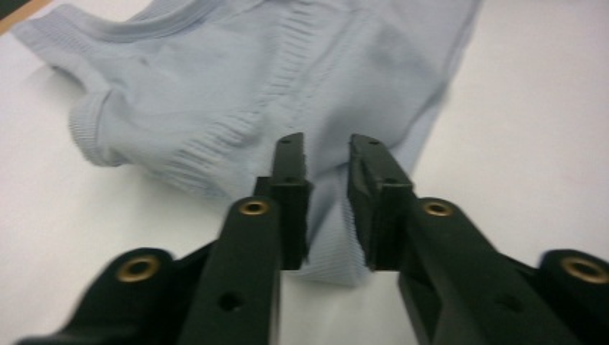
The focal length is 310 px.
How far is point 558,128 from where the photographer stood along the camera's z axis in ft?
0.522

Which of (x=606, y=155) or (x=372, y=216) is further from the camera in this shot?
(x=606, y=155)

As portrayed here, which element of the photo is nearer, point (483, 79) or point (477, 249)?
point (477, 249)

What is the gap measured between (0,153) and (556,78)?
36.3cm

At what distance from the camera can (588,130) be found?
6.15 inches

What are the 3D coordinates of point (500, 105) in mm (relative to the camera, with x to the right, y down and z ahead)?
(109, -37, 172)

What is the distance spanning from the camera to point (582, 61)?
0.180m

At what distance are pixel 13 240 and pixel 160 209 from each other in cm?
8.8

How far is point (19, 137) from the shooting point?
22.5 cm

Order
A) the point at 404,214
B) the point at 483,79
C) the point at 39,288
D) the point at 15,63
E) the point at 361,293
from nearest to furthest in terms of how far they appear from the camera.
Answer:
1. the point at 404,214
2. the point at 361,293
3. the point at 39,288
4. the point at 483,79
5. the point at 15,63

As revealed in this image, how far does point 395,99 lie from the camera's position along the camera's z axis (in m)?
0.165

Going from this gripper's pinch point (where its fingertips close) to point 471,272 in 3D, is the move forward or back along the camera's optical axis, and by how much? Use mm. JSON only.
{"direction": "back", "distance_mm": 55}

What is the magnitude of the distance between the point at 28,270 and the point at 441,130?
0.771 ft

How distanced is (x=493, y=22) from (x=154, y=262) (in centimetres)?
24.7

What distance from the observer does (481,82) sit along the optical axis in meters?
0.184

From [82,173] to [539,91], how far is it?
0.277m

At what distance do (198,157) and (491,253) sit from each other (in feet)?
0.353

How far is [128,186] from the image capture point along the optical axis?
0.606 ft

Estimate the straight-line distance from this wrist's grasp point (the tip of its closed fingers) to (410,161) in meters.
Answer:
0.068

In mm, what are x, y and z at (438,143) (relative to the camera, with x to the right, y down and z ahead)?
(72, -16, 167)

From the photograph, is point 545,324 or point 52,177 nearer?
point 545,324

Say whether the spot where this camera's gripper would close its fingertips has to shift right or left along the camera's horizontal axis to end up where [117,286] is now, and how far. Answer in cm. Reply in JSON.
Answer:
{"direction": "left", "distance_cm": 4.4}

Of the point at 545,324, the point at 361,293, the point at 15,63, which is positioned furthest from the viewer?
the point at 15,63

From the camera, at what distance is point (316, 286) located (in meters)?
0.133

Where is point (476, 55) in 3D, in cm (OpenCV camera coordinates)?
(10.8, -7.4, 19.6)

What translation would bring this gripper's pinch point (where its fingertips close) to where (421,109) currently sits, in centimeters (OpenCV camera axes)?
(5.5, -3.7, 6.2)

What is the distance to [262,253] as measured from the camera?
6.1 cm
